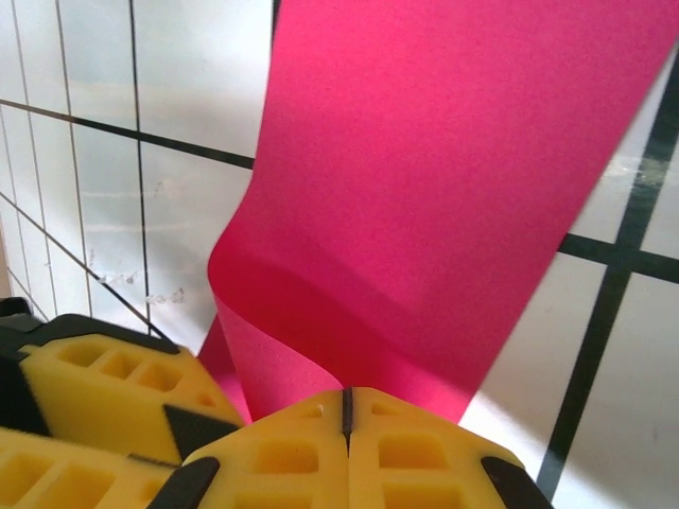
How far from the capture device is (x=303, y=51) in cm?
11.5

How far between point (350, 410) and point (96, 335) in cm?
8.9

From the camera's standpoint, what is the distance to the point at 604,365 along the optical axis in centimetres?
7.9

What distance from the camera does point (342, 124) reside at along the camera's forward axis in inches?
4.38

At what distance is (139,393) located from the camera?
0.110m

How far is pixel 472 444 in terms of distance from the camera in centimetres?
6.6

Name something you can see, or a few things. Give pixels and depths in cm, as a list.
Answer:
- paper (424, 191): 9.8 cm

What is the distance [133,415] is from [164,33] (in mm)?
142

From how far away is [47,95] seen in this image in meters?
0.283

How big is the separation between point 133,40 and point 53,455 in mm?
171

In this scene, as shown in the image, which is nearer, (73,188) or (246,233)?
(246,233)

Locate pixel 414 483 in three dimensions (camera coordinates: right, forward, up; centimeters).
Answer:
(1.0, 5.8, -3.1)

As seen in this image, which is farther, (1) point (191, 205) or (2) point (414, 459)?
(1) point (191, 205)

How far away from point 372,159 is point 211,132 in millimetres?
77

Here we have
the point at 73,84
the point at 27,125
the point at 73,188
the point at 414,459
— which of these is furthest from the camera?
the point at 27,125

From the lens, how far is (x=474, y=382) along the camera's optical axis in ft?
0.321

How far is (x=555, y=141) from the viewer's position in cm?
7.7

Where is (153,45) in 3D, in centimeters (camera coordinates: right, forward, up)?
(-7.7, 17.3, 8.9)
